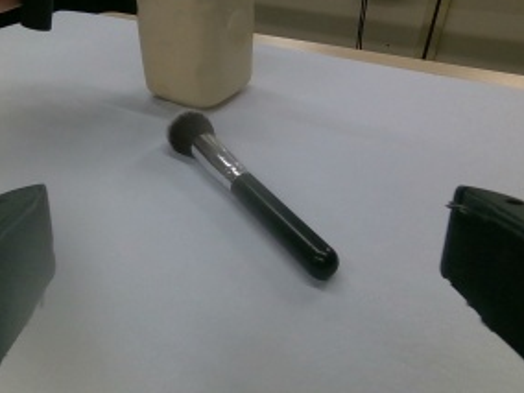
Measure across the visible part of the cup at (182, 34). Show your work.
Physical size ≈ 9.6 cm
Edges: (139, 34), (251, 34)
Size in pixels = 251 − 139 = 112 px
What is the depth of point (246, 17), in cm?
33.8
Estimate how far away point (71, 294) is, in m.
0.197
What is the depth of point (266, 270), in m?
0.204
